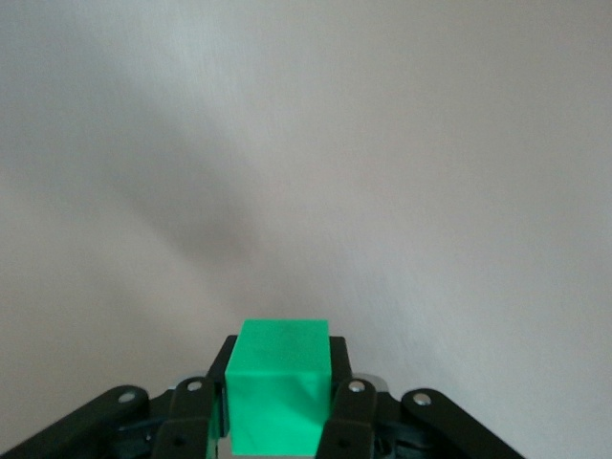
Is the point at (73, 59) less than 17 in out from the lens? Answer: yes
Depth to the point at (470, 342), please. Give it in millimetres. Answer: 261 mm or so.
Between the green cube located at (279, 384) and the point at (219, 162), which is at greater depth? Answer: That's the point at (219, 162).
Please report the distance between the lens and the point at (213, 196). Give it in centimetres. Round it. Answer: Close to 22 cm.
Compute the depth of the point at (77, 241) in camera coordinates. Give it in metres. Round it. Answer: It's about 0.22 m away.
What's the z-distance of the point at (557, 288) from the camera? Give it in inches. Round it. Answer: Roughly 10 in.
